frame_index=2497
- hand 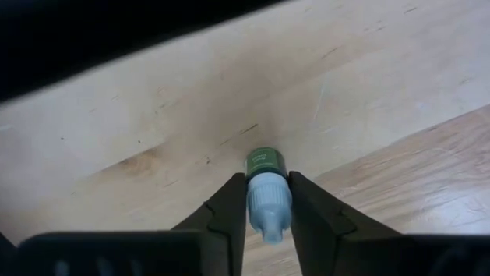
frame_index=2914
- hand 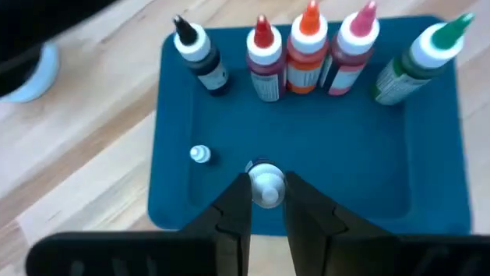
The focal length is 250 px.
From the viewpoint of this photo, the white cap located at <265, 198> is 3.7 inches away.
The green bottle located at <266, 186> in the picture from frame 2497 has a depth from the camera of 3.6 inches.
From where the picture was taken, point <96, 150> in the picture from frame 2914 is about 12.4 inches away.
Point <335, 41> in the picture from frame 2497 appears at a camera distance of 4.1 inches.
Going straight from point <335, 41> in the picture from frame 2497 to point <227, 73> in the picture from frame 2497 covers 1.9 inches.
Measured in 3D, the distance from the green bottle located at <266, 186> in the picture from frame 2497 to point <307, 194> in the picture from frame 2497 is 0.6 inches.
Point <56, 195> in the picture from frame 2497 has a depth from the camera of 5.4 inches.
